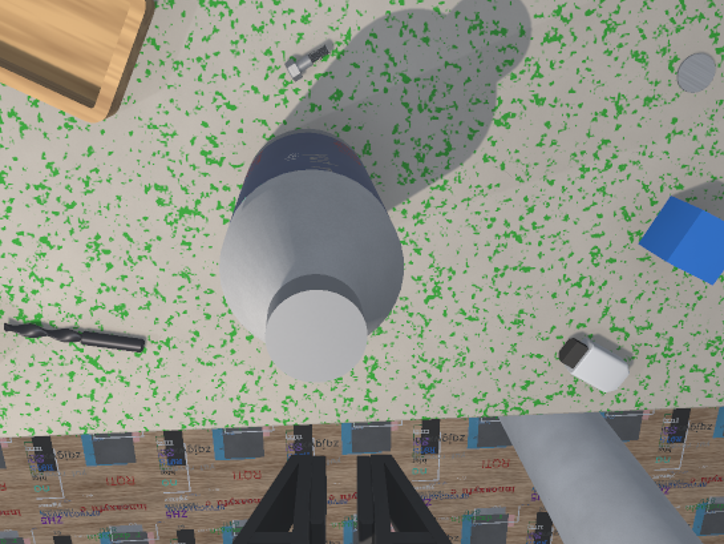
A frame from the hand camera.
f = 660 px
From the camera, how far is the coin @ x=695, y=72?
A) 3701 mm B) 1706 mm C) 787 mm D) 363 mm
D
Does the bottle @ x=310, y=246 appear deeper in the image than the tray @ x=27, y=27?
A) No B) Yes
A
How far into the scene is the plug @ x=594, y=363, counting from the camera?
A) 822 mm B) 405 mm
B
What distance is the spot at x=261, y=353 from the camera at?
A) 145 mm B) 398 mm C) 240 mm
B
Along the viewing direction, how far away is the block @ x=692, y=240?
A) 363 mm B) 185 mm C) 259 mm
A
